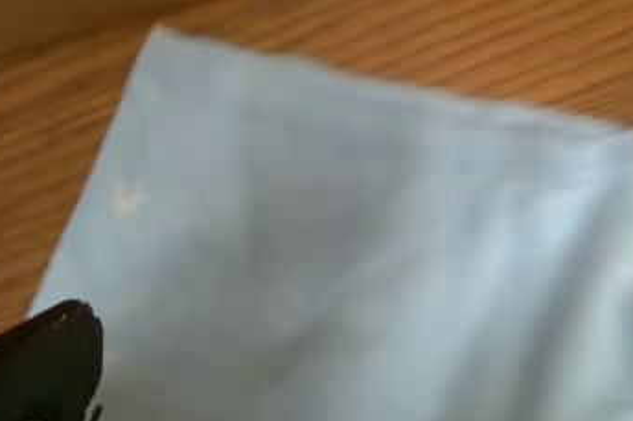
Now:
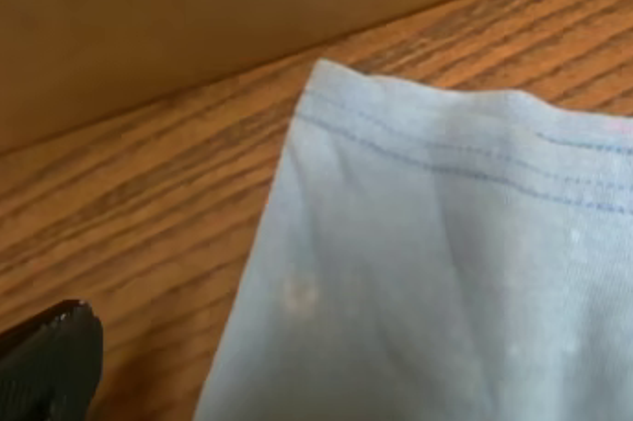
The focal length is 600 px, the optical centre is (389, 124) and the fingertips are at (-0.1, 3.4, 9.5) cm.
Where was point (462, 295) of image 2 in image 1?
[250, 204]
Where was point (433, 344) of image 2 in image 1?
[225, 237]
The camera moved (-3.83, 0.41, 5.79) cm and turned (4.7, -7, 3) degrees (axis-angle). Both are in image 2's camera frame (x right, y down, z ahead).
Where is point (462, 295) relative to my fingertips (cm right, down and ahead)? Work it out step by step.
Same point in image 1: (250, 204)
Lens distortion: small
Without the rotation = (250, 204) rotated by (-4.7, 7, -3) degrees = (330, 258)
Shift in x = 330 - 462 = -132 px
Pixels from centre = 330 - 389 = -59 px
Depth = (focal length × move right - pixels from centre × move ahead) / shift = (600 × (-3.83) - (-59) × 5.79) / (-132) = (-2298 - (-341.61)) / (-132) = -1956.39 / (-132) = 14.8 cm
Right of the camera = (x - centre x) × depth / focal length = (462 - 389) × 14.8 / 600 = 1.8 cm
Down from the camera = (y - centre y) × depth / focal length = (295 - 124) × 14.8 / 600 = 4.2 cm
From the fingertips = (right, down, depth) - fingertips = (1.8, 4.2, 14.8) - (-0.1, 3.4, 9.5) = (1.9, 0.8, 5.3) cm
Between the fingers? no
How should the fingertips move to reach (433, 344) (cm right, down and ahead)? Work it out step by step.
Same point in image 1: (225, 237)
Lens distortion: small
Without the rotation = (225, 237) rotated by (-4.7, 7, -3) degrees = (307, 292)
Shift in x = 307 - 433 = -126 px
Pixels from centre = 307 - 389 = -82 px
Depth = (focal length × move right - pixels from centre × move ahead) / shift = (600 × (-3.83) - (-82) × 5.79) / (-126) = (-2298 - (-474.78)) / (-126) = -1823.22 / (-126) = 14.5 cm
Right of the camera = (x - centre x) × depth / focal length = (433 - 389) × 14.5 / 600 = 1.1 cm
Down from the camera = (y - centre y) × depth / focal length = (344 - 124) × 14.5 / 600 = 5.3 cm
From the fingertips = (right, down, depth) - fingertips = (1.1, 5.3, 14.5) - (-0.1, 3.4, 9.5) = (1.2, 1.9, 5.0) cm
Between the fingers? no
